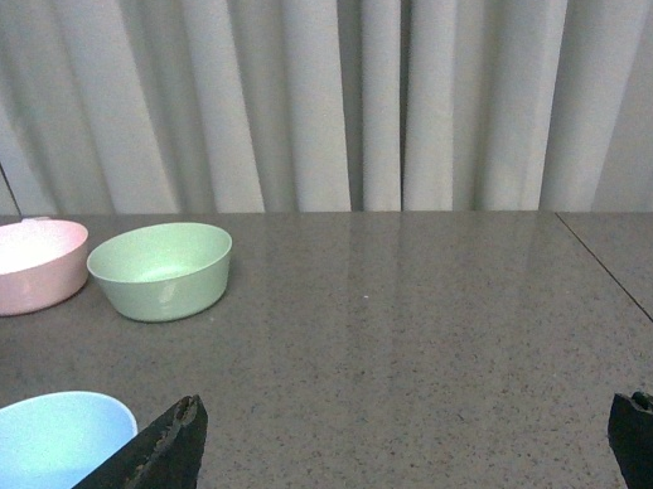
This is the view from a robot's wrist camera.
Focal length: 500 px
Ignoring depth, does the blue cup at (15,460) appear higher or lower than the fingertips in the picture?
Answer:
lower
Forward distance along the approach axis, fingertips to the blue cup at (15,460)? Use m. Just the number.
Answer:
0.07
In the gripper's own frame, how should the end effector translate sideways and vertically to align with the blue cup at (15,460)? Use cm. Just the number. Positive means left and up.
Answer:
[+15, -10]
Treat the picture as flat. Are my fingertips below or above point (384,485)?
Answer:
above
